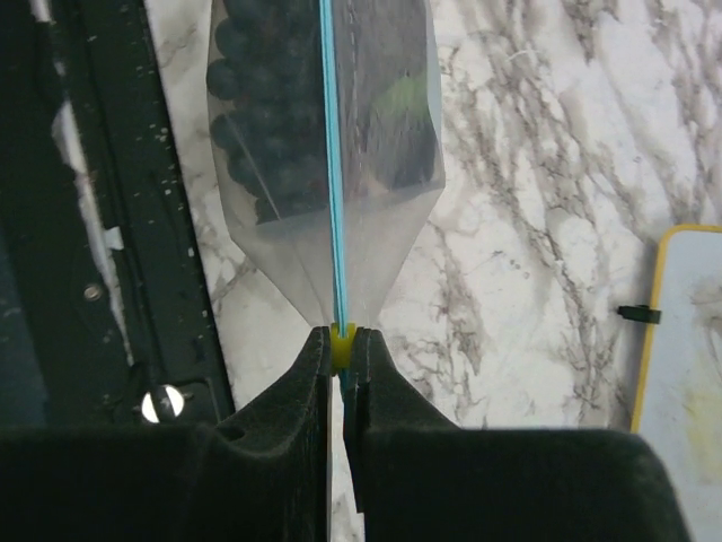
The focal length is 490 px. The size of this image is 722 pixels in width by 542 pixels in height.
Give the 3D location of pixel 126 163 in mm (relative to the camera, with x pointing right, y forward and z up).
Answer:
(-173, 363, 79)

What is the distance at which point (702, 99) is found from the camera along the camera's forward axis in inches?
19.21

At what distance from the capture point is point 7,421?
1.136 feet

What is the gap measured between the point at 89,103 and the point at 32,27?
0.061m

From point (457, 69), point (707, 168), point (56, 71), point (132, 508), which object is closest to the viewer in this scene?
point (132, 508)

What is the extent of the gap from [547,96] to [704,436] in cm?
33.4

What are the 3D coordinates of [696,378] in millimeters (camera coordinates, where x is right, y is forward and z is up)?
(301, 427, -97)

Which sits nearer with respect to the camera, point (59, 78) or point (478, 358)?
point (59, 78)

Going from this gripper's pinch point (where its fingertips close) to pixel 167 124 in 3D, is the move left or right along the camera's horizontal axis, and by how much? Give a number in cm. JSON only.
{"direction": "left", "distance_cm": 14.2}

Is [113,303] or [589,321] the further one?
[589,321]

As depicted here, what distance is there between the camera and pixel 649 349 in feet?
1.469

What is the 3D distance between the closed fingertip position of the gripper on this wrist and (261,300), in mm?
251

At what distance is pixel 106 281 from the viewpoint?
14.10 inches

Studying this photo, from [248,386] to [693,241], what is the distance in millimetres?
415

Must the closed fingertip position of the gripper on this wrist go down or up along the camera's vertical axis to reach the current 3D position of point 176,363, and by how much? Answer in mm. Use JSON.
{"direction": "down", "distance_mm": 51}

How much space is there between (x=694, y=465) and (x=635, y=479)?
19.82 inches

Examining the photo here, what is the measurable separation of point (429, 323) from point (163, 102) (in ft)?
0.903

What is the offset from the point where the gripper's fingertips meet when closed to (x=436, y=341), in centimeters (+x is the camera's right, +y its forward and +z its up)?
(6.9, 27.6, -4.2)

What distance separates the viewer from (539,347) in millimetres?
450

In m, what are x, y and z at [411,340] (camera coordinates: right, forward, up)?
(0.043, 0.420, -0.060)

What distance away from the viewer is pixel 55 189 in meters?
0.350

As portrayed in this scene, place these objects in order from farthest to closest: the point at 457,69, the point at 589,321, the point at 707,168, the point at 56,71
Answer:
the point at 707,168, the point at 589,321, the point at 457,69, the point at 56,71

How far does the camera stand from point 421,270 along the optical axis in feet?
1.379

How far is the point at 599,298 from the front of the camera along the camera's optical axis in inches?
18.27

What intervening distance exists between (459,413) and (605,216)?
0.234 meters

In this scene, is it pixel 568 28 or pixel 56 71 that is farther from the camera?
pixel 568 28

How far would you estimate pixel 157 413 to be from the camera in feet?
1.198
